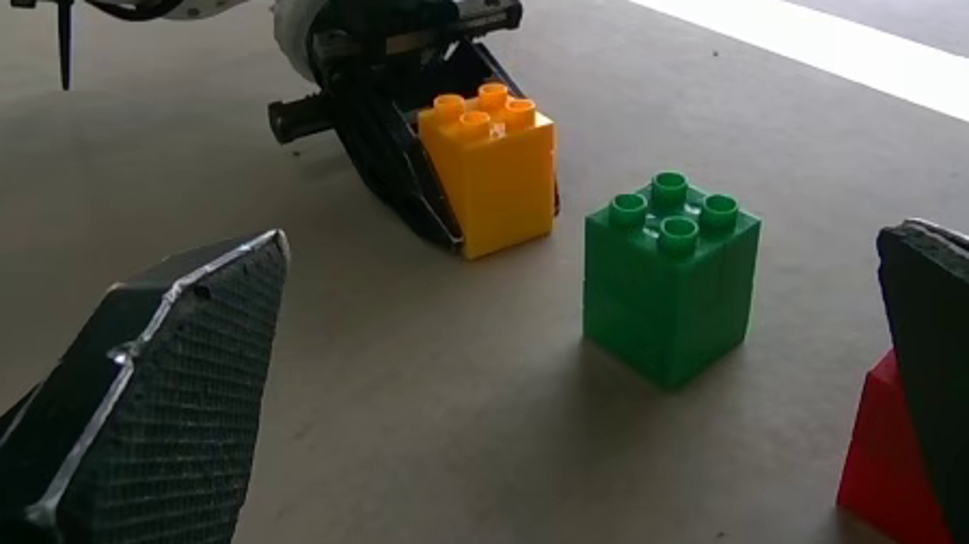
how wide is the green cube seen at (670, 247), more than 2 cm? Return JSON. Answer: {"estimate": true}
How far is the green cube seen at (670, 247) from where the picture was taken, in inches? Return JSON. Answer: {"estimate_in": 7.6}
